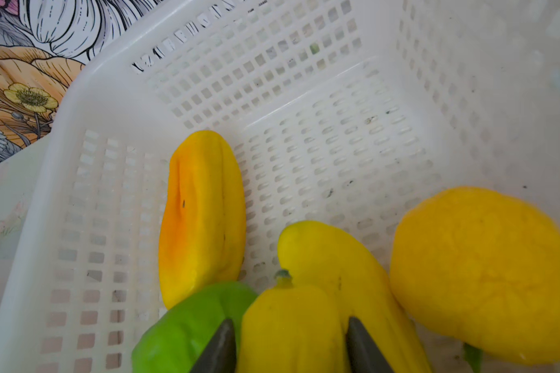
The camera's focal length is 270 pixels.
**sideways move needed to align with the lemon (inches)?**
right by 2.8

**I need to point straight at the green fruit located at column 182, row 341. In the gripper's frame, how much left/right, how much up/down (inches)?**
left by 1.9, down by 1.2

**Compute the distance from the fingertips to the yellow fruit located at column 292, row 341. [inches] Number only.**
0.9

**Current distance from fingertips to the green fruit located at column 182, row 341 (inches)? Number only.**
2.3

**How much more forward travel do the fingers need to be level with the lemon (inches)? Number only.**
0.3

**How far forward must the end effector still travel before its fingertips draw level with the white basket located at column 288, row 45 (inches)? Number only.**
6.7

